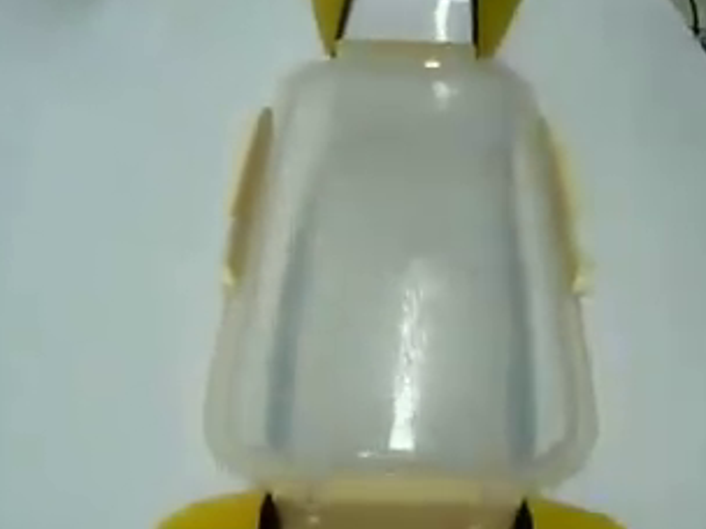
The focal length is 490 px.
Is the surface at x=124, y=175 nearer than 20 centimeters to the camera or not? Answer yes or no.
no

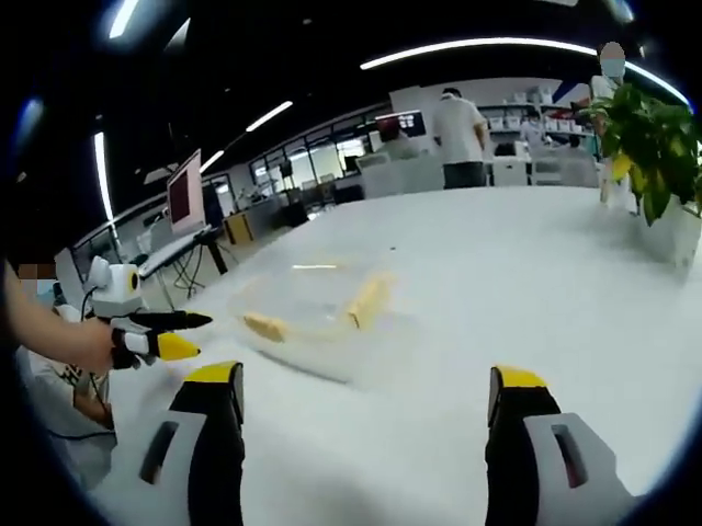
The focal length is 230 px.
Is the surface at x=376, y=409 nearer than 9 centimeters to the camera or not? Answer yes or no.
no

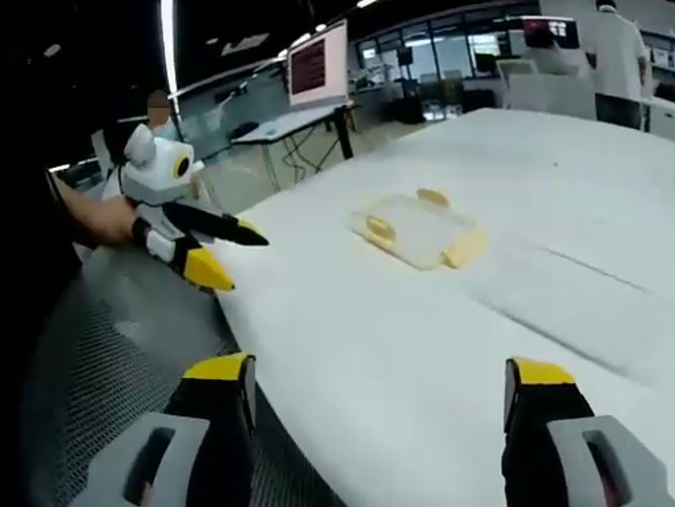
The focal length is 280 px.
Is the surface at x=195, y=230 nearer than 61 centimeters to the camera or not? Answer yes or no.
yes

